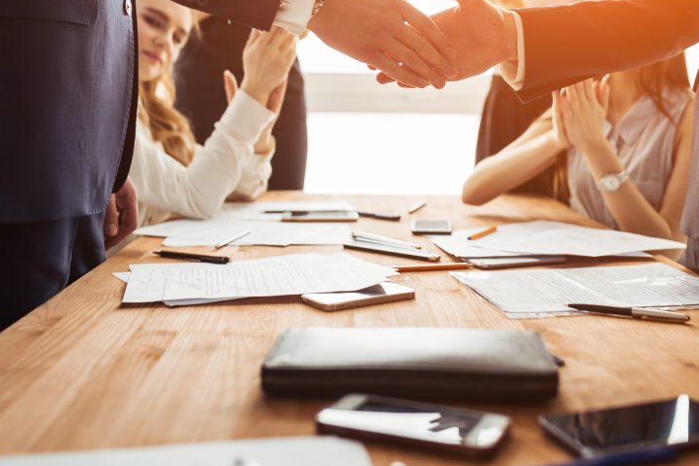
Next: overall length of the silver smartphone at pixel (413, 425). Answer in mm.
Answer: 120 mm
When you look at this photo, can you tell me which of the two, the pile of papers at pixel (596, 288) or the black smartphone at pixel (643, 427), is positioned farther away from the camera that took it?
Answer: the pile of papers
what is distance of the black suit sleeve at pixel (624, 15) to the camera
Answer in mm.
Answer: 1334 mm
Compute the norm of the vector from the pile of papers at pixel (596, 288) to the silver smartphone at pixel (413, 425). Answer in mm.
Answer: 450 mm
